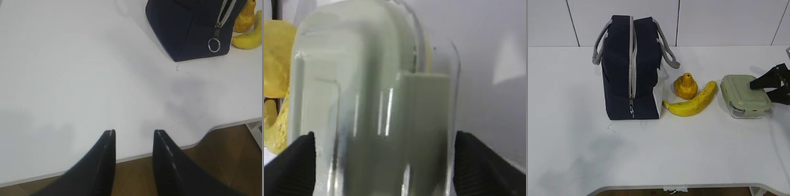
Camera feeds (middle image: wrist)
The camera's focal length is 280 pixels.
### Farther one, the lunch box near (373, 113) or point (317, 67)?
Point (317, 67).

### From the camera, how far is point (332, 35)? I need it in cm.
12.3 cm.

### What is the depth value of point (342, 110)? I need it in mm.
118 mm.

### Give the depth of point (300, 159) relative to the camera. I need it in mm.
100 mm.

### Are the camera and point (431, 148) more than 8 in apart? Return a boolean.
False

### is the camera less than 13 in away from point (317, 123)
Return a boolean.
True

